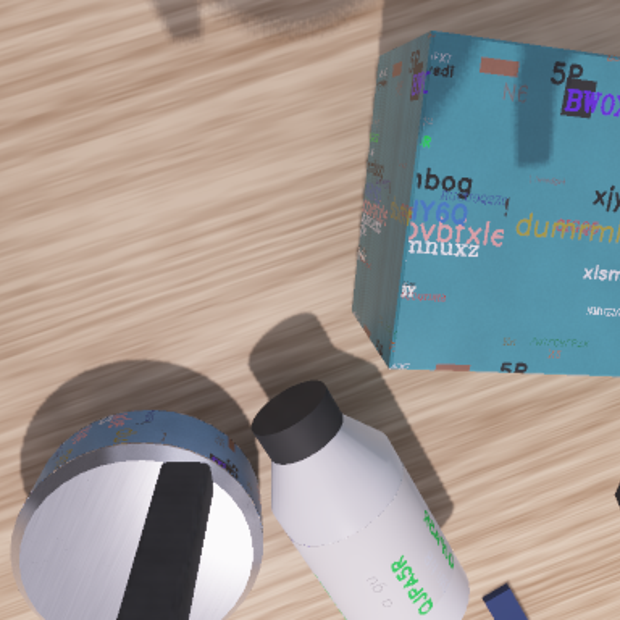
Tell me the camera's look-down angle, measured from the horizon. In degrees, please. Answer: About 73 degrees.
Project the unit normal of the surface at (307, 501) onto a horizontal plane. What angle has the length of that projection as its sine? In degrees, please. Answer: About 38 degrees.
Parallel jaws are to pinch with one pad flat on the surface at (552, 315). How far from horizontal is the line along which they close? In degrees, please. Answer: About 90 degrees.
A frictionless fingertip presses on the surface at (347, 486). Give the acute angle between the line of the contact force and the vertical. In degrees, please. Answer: About 34 degrees.
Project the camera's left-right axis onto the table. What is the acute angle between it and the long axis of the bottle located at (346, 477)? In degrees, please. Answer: About 61 degrees.
